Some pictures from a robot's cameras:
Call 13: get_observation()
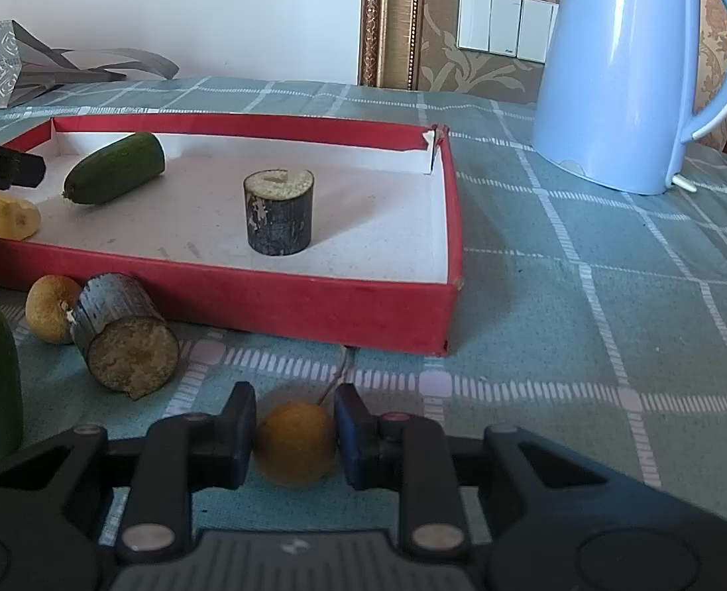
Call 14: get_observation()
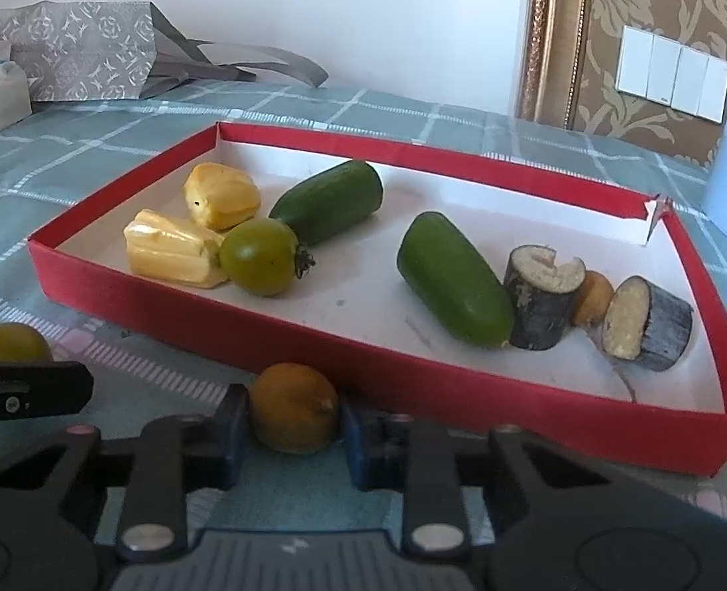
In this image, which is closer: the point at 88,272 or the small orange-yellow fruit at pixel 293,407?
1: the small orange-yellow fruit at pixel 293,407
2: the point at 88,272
1

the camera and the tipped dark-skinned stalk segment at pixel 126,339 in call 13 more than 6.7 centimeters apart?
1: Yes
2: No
1

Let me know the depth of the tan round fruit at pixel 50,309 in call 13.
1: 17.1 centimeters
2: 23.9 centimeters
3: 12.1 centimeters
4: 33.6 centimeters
1

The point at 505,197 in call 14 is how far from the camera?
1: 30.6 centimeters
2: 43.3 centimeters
1

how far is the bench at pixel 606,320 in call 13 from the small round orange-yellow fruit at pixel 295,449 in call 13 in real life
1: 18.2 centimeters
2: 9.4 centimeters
1

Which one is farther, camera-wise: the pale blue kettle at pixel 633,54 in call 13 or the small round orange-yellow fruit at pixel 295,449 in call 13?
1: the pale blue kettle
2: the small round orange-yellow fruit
1

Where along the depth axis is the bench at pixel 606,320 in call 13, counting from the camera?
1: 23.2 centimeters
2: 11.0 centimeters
1

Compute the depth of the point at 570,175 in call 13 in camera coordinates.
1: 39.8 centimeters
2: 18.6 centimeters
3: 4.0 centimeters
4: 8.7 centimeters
1

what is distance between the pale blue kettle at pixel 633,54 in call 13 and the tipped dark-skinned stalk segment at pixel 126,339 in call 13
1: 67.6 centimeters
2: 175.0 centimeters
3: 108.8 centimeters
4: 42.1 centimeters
4

